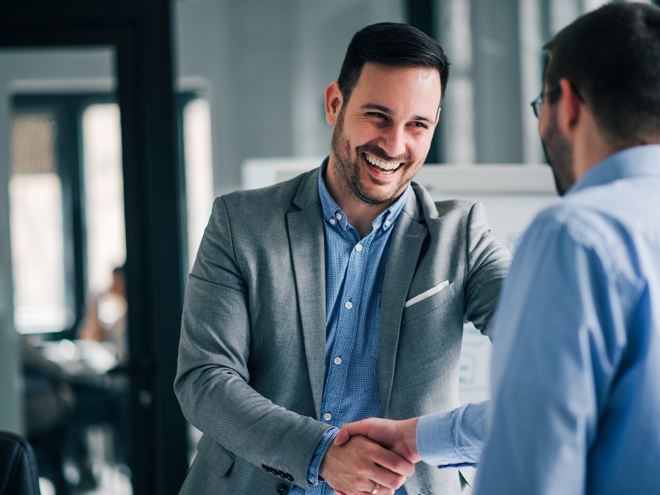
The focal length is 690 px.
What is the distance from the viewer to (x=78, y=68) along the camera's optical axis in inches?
121

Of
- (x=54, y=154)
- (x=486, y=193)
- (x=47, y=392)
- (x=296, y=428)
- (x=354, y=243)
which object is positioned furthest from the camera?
(x=54, y=154)

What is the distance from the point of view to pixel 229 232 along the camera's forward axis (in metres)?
1.42

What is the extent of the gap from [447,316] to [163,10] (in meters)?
2.00

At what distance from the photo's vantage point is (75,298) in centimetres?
420

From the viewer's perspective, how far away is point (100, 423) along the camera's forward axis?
438 centimetres

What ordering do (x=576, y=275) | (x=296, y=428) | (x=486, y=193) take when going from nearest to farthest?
(x=576, y=275)
(x=296, y=428)
(x=486, y=193)

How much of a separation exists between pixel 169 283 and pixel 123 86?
0.81 m

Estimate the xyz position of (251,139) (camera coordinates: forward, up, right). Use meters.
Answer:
(3.75, 0.58, -0.42)

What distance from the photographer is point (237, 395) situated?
4.18ft

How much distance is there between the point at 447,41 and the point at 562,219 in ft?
7.95

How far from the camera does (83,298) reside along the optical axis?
163 inches

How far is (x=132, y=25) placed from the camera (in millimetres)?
2805

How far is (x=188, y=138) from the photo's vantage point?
4321mm

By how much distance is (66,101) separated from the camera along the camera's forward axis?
4.18 m

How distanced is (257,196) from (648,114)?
87 centimetres

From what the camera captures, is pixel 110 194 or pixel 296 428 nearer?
pixel 296 428

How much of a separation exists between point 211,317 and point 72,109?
3.47 metres

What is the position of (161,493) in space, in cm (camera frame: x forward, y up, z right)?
(285, -101, -69)

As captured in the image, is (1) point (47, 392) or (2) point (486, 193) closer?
(2) point (486, 193)

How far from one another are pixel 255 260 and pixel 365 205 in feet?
0.86

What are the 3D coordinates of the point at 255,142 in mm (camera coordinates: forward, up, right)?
(3723, 562, -396)

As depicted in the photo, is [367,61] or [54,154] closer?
[367,61]
